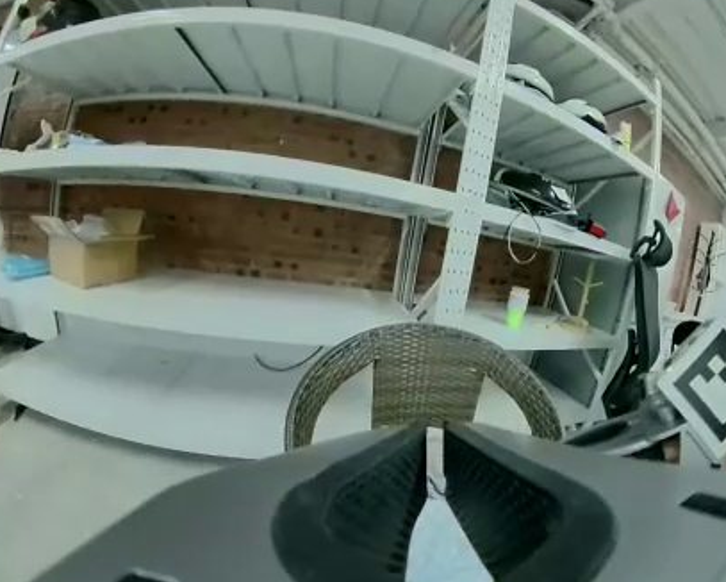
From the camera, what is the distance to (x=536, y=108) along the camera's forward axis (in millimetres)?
657

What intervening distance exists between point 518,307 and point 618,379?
21.05 inches

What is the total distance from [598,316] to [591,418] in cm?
54.1

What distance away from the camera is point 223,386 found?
110.6 centimetres

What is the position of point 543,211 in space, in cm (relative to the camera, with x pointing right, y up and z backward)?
(64.8, 29.7, -81.4)

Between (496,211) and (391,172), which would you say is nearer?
(496,211)

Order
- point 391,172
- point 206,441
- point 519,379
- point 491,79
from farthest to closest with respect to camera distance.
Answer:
point 391,172 > point 206,441 > point 491,79 > point 519,379

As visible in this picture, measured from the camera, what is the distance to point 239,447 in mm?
808

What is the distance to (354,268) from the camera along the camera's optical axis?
1.387 meters

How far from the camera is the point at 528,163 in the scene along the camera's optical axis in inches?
46.95

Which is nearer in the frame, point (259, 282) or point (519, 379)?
point (519, 379)

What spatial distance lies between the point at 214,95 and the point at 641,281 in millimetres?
1922

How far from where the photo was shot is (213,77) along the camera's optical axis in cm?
90.6

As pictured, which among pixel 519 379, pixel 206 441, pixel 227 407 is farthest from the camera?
pixel 227 407

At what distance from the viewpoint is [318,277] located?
4.519ft

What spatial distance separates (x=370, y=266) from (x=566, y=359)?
1219mm

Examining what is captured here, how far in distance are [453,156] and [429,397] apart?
1220 millimetres

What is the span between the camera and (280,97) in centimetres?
108.3

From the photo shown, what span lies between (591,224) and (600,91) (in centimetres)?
80.5

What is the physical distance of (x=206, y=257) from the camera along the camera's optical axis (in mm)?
1298

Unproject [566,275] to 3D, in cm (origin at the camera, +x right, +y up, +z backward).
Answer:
(120.2, 9.1, -130.8)

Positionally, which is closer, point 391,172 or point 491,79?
point 491,79

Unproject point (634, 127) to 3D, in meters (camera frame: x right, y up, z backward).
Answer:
(1.402, 0.905, -0.845)
